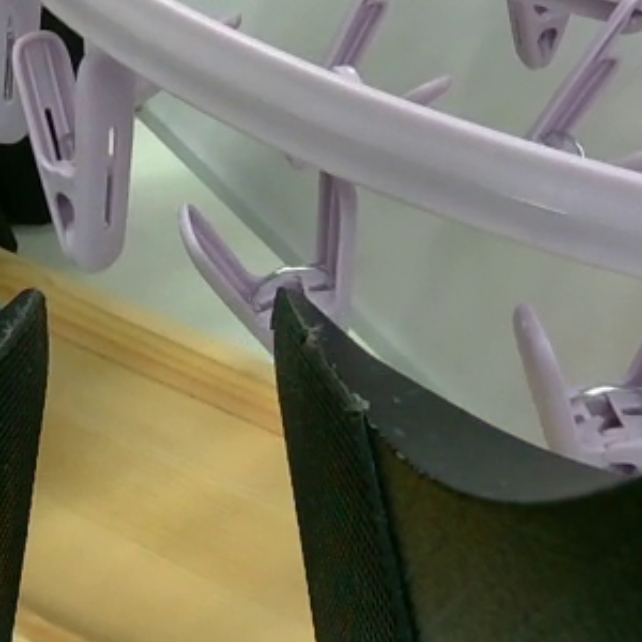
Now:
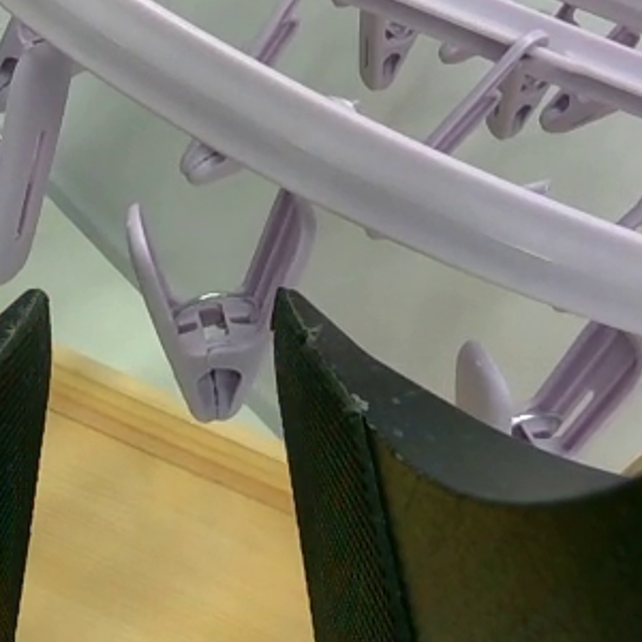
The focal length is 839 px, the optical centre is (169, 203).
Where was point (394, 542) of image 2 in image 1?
on the gripper
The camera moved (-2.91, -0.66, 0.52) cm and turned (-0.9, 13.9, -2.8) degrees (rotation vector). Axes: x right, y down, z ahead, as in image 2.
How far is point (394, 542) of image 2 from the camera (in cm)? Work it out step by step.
Same point in image 1: it moves with the camera, so can't triangulate
Depth ≈ 7.4 cm
